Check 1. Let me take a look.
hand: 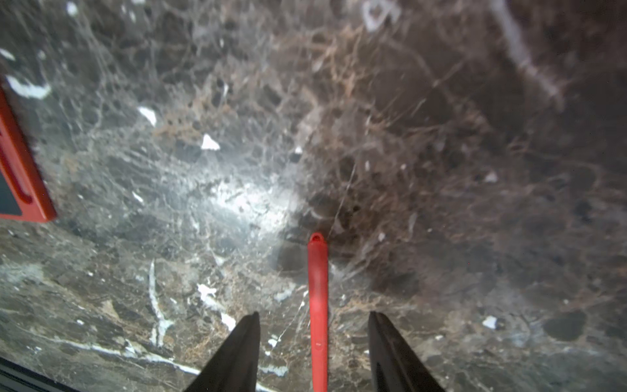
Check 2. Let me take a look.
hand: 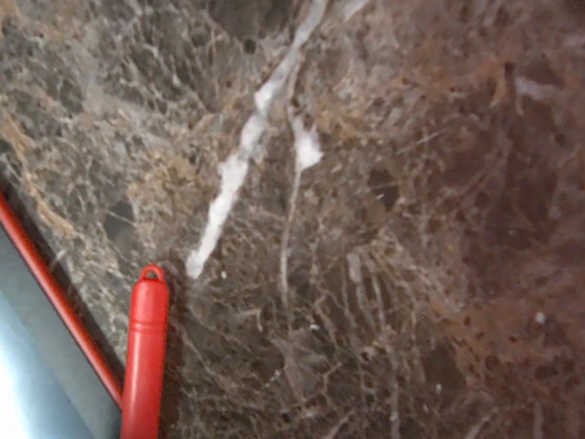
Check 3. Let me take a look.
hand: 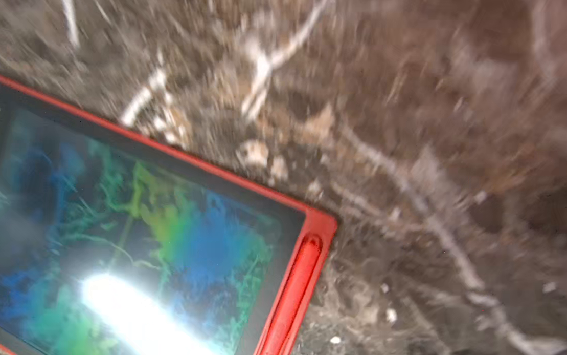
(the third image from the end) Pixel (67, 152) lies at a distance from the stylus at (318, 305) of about 5.7 inches.
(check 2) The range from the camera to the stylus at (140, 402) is 3.7 inches.
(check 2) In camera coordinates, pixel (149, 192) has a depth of 4.1 inches.
